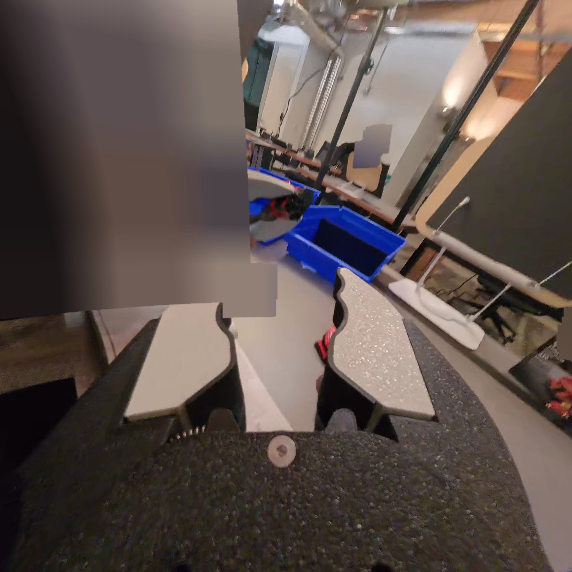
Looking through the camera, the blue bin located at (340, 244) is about 24.1 in away.
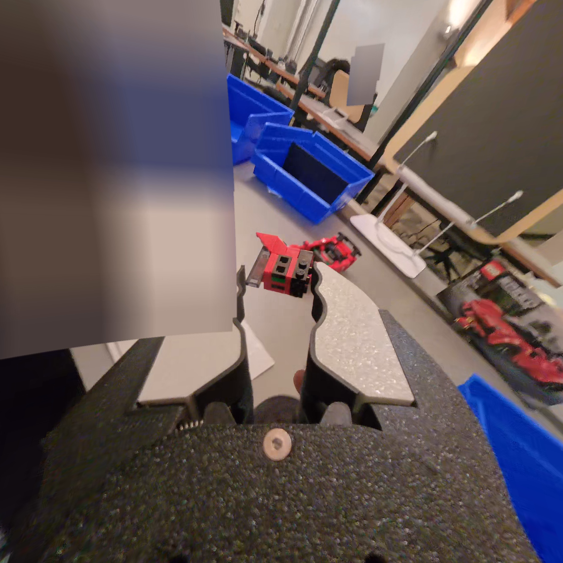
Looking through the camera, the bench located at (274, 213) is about 18.7 in away.
